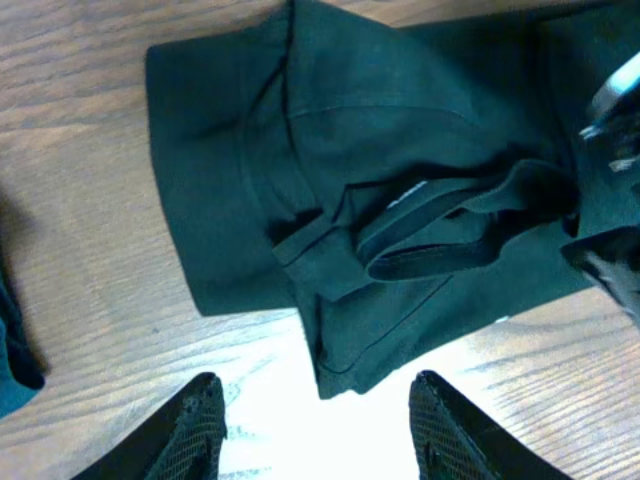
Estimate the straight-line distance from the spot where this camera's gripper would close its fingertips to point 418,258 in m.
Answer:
0.192

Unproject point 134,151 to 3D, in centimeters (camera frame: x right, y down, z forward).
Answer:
(-12.4, -5.9, 28.7)

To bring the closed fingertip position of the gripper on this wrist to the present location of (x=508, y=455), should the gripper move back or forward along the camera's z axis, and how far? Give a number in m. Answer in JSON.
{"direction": "back", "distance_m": 0.034}

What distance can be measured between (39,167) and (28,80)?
58 millimetres

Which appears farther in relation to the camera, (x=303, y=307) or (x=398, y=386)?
(x=398, y=386)

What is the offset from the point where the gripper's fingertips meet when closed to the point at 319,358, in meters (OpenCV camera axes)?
(0.001, 0.041, 0.180)

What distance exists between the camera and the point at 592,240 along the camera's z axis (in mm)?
211

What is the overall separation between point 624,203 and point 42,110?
39.0 cm

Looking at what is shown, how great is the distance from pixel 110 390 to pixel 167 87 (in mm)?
203

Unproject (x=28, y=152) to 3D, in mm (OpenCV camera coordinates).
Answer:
(-192, -57, 281)

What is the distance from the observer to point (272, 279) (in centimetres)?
28.4

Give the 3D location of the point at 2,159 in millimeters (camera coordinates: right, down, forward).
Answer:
(-208, -53, 280)

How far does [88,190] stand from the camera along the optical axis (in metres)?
0.284

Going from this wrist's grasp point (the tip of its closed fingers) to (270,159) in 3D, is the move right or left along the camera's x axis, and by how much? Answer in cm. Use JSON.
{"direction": "left", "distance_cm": 3.1}

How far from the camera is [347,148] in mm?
280

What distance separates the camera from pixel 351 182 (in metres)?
0.283

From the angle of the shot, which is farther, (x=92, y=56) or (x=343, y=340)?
(x=92, y=56)

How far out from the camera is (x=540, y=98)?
0.983 feet

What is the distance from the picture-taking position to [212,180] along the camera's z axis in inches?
11.13

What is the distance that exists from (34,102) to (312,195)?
0.636ft

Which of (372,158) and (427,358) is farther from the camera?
(427,358)

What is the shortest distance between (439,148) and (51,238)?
0.855 feet

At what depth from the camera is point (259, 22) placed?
11.55 inches

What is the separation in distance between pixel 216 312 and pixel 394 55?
0.199 meters

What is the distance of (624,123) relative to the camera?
176mm
